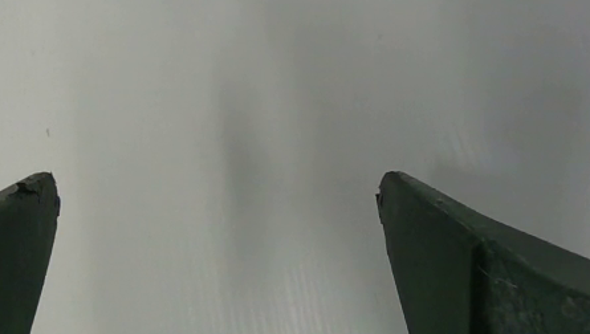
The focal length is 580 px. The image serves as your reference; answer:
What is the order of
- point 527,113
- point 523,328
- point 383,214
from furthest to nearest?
1. point 527,113
2. point 383,214
3. point 523,328

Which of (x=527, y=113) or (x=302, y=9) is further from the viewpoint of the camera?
(x=302, y=9)

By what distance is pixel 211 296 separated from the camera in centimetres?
25.9

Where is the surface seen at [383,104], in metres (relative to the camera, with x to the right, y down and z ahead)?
(0.035, -0.025, 0.234)

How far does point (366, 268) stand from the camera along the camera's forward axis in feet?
0.77

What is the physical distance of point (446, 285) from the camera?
0.11 meters

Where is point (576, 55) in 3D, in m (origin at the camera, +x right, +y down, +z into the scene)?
(0.097, -0.040, 0.211)

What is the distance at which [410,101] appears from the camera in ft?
0.76

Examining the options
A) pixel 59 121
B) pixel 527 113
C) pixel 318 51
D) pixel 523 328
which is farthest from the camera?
pixel 59 121

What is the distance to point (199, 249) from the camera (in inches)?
10.30

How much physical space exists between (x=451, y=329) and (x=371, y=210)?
0.404ft

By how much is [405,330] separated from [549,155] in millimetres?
83

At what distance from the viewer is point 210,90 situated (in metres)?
0.26

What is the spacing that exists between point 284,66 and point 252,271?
0.09 m

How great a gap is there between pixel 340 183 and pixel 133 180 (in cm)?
10.3

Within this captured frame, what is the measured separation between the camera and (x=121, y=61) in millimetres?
280

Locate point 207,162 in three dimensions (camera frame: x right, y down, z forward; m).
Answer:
(-0.041, -0.002, 0.261)

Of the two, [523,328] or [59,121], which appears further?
[59,121]

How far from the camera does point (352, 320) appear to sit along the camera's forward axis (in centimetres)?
23.7

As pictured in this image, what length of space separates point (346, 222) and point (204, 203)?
0.216 ft

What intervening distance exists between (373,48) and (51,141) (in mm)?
176

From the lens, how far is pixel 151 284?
0.886ft

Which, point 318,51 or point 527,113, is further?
point 318,51
